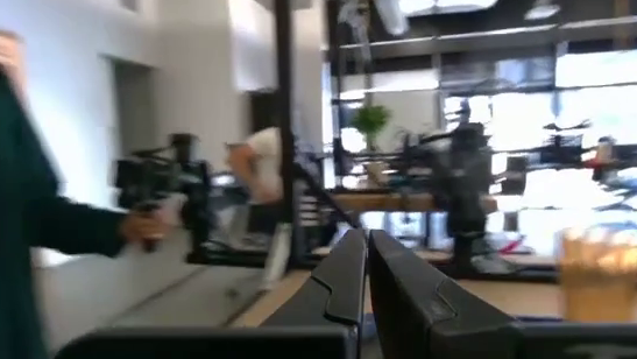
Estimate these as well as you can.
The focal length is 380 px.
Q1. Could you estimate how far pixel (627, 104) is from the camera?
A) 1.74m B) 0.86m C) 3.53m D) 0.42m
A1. C

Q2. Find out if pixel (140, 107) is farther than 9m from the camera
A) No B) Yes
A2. A

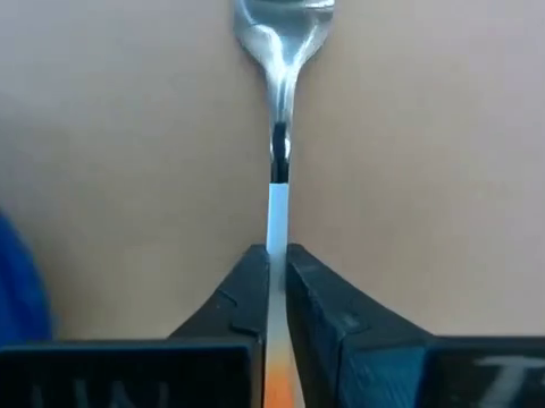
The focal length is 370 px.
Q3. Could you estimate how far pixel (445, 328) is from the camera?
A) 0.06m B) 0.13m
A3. B

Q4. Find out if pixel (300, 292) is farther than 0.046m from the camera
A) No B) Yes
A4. B

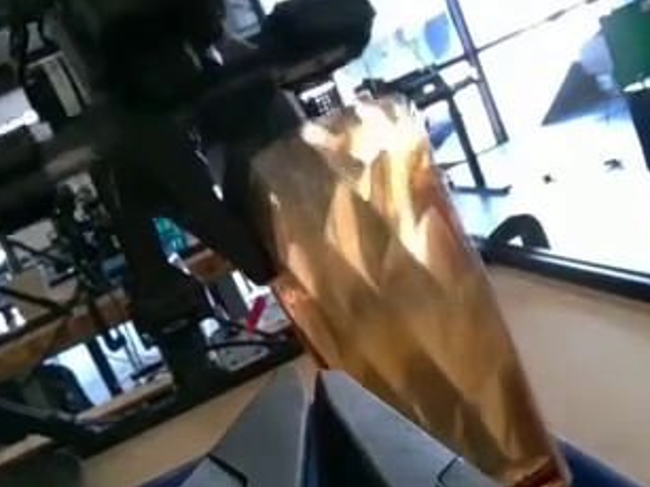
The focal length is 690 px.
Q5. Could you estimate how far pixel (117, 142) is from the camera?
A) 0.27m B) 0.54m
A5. A

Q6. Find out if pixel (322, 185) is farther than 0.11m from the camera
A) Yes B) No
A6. A

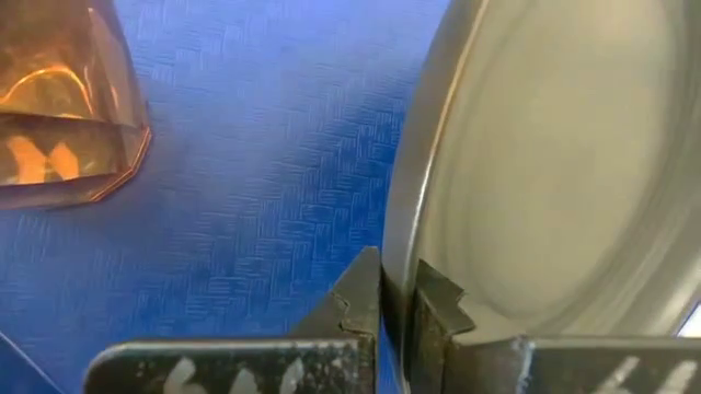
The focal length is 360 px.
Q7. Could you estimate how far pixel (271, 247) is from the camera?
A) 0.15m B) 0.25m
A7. A

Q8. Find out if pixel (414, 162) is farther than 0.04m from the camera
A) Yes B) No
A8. A

